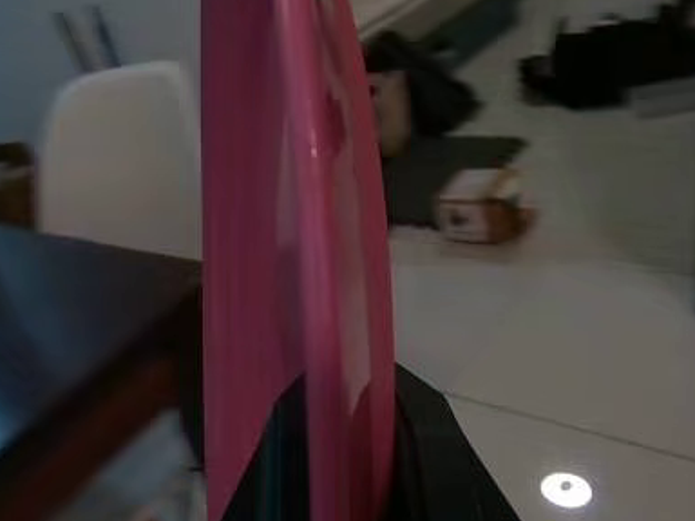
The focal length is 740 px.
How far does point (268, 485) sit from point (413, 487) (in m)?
0.016

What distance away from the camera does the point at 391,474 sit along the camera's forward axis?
0.084 m

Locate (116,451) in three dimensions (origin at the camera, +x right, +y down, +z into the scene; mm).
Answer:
(-157, 130, 483)

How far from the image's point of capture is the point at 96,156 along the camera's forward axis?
93.6 centimetres

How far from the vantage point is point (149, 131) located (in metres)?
0.898

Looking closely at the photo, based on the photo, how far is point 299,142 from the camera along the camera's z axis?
0.233 ft

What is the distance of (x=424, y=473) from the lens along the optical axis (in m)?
0.079

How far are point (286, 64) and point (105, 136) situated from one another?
918mm

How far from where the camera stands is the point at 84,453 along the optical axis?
46.2cm

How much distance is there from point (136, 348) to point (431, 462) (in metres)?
0.435

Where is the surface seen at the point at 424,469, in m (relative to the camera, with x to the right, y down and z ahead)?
(0.008, 0.023, 0.080)

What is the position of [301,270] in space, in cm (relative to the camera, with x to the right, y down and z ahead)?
(-0.4, 0.1, 6.7)

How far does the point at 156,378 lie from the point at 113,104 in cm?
53.1

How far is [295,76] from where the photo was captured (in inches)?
2.88

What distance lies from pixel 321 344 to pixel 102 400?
0.440 meters

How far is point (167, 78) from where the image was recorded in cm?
88.9

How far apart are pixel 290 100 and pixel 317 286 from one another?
19mm

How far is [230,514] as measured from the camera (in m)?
0.071
